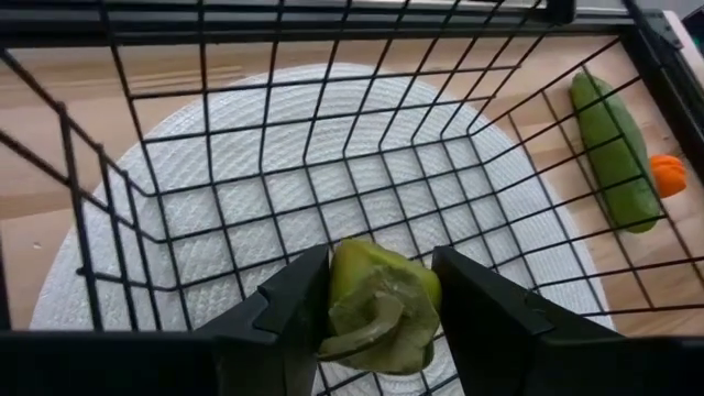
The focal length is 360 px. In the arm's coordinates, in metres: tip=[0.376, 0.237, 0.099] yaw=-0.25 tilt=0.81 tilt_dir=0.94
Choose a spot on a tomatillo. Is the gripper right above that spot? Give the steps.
Tomatillo: at (378, 303)
Spot straight below the gripper: (306, 300)
Error right in the picture ≈ -0.012 m, ignoring height (the point only appears right of the landing spot because of the viewpoint)
Error up in the picture ≈ -0.014 m
Picture right, in the arm's axes = (cos(yaw), sin(yaw)) = (cos(-0.25), sin(-0.25)) = (0.969, -0.247)
Picture up, in the arm's axes = (-sin(yaw), cos(yaw)) = (0.247, 0.969)
Move = error right * picture right + error up * picture up = -0.012 * (0.969, -0.247) + (-0.014) * (0.247, 0.969) = (-0.015, -0.011) m
Target = tip + move = (0.376, 0.237) + (-0.015, -0.011) = (0.361, 0.226) m
Distance to move = sqrt((-0.015)^2 + (-0.011)^2) = 0.019 m
Lined up (within 0.02 m)? 0.019 < 0.02, so yes
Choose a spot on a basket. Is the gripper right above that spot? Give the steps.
Basket: at (329, 165)
Spot straight below the gripper: (306, 300)
Error right in the picture ≈ 0.010 m
Error up in the picture ≈ 0.084 m
Picture right, in the arm's axes = (cos(yaw), sin(yaw)) = (cos(-0.25), sin(-0.25)) = (0.969, -0.247)
Picture up, in the arm's axes = (-sin(yaw), cos(yaw)) = (0.247, 0.969)
Move = error right * picture right + error up * picture up = 0.010 * (0.969, -0.247) + 0.084 * (0.247, 0.969) = (0.030, 0.079) m
Target = tip + move = (0.376, 0.237) + (0.030, 0.079) = (0.406, 0.316) m
Distance to move = sqrt(0.030^2 + 0.079^2) = 0.085 m
Lined up (within 0.02 m)? 0.085 >= 0.02, so no
